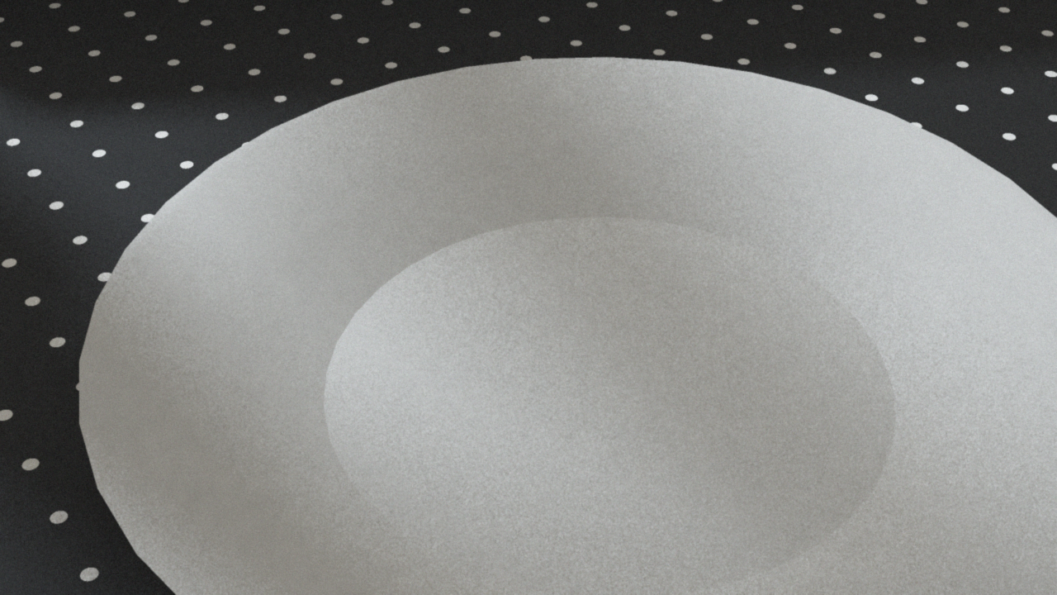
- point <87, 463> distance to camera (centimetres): 24.1
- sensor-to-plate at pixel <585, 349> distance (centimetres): 25.6
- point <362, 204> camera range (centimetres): 27.8
